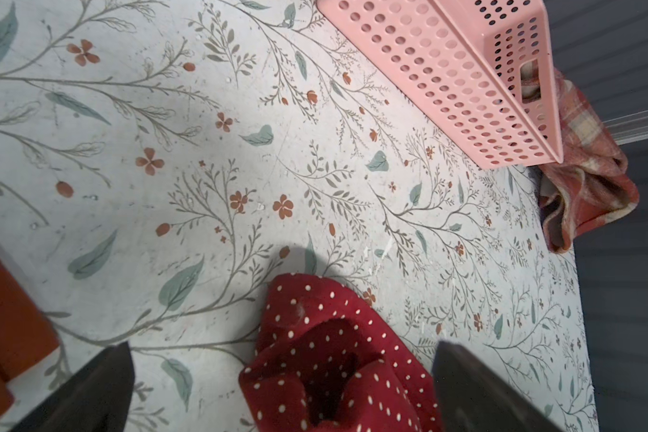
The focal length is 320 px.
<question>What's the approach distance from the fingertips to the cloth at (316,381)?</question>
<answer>It's 5.5 centimetres.</answer>
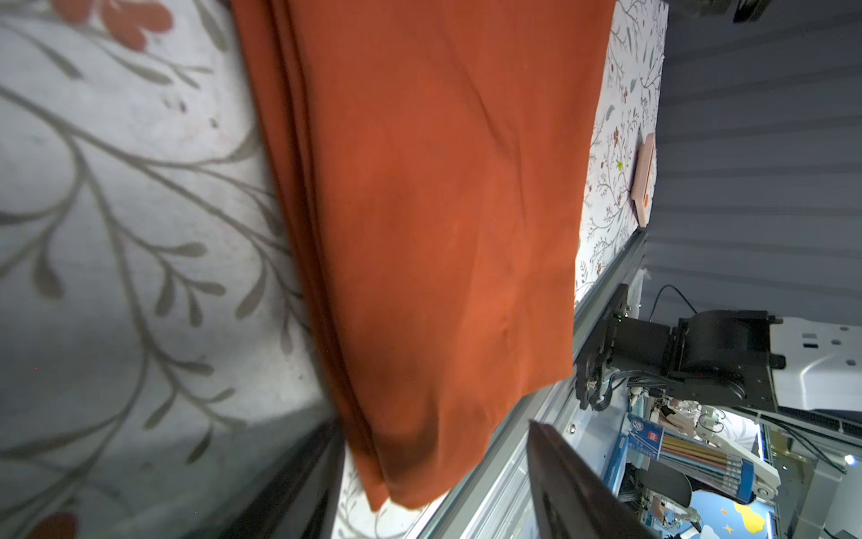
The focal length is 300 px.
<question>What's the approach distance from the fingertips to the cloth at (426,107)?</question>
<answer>It's 4.5 centimetres.</answer>
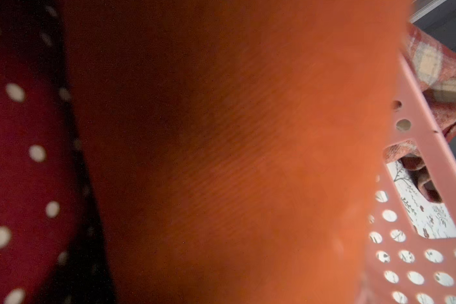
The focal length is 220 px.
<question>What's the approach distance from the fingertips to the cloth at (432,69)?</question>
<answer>It's 24.1 centimetres.</answer>
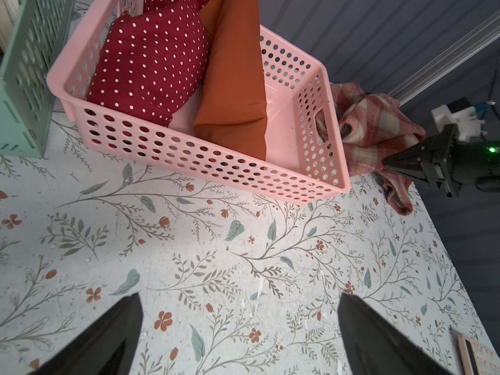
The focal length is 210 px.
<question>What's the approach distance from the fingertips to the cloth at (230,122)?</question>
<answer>It's 21.7 centimetres.</answer>
